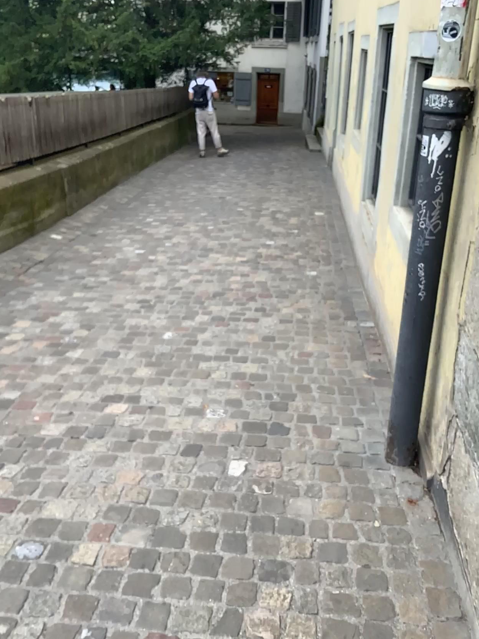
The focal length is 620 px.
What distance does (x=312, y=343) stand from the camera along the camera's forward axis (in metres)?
3.49

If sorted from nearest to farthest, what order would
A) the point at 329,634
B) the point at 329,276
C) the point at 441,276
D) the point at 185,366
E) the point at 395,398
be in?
the point at 329,634 < the point at 441,276 < the point at 395,398 < the point at 185,366 < the point at 329,276

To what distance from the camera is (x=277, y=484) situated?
2270mm

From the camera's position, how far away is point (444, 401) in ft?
7.09

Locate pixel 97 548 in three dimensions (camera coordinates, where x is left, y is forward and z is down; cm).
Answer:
(44, 197, 71)

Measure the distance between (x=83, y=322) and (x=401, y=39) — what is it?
257 centimetres

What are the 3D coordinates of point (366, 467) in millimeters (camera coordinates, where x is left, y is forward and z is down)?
(-482, 2377, 560)

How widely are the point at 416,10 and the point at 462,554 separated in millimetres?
2907

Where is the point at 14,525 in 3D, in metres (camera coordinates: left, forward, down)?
(0.74, 2.07, 0.68)

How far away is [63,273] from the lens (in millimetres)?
4831

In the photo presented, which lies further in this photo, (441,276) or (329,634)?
(441,276)

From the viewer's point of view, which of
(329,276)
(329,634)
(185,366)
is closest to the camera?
(329,634)

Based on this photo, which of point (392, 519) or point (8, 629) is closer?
point (8, 629)

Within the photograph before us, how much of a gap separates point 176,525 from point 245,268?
308 centimetres

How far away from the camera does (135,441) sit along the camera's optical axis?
254 centimetres

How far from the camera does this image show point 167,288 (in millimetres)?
4451

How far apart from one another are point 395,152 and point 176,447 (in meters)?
2.30

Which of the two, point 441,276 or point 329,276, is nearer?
point 441,276

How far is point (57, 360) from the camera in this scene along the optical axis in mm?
3280

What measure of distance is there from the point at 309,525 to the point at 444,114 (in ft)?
4.49

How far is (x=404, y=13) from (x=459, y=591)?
3138 millimetres

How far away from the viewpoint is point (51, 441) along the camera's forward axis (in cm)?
254

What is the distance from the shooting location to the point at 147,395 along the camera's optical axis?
9.59ft
